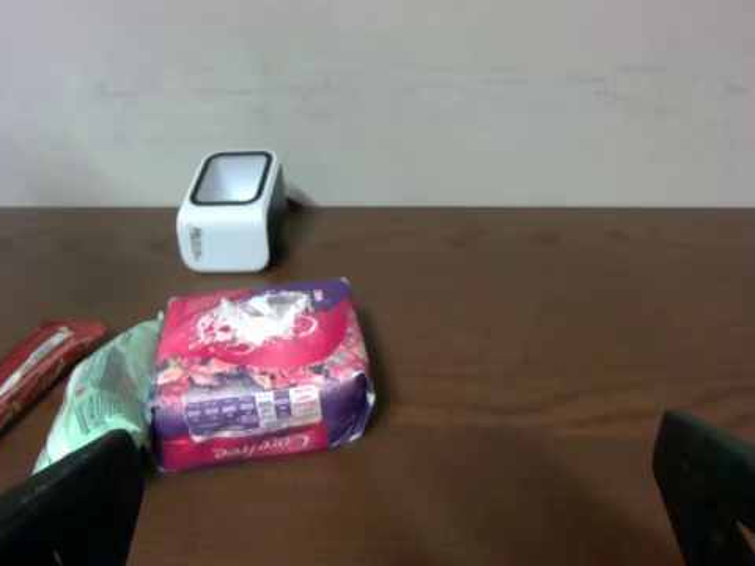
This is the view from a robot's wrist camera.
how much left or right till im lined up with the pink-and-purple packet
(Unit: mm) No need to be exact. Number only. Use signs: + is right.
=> -69
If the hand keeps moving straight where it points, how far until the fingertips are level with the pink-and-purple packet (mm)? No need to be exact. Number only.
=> 156
